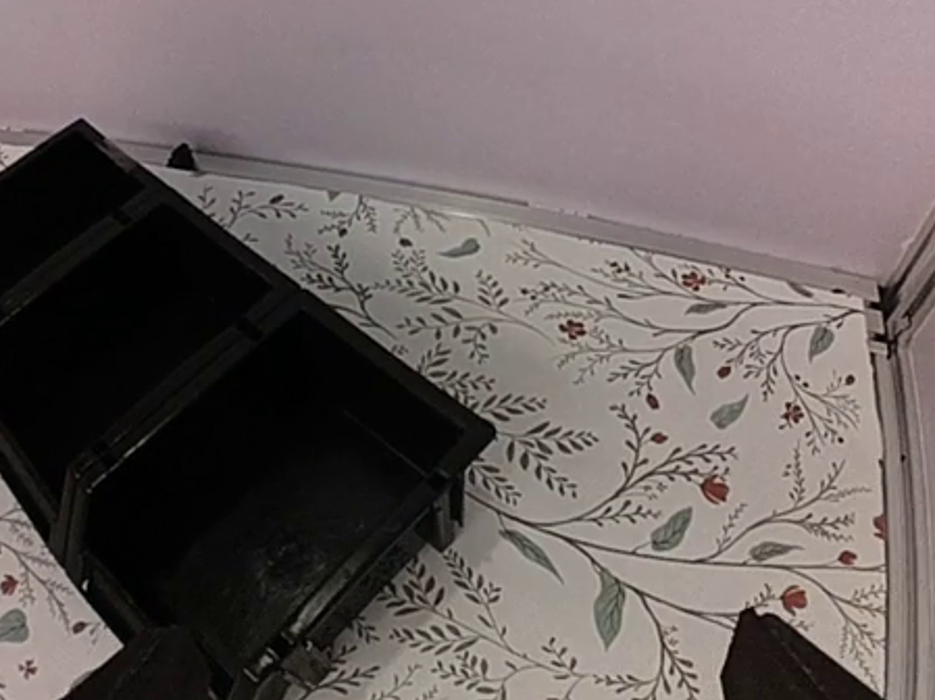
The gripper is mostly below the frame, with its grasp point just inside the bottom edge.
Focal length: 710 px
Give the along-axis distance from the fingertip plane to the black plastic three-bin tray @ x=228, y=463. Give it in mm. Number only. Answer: 219
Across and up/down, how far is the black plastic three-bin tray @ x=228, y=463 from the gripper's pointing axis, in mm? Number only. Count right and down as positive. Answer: -115, 135
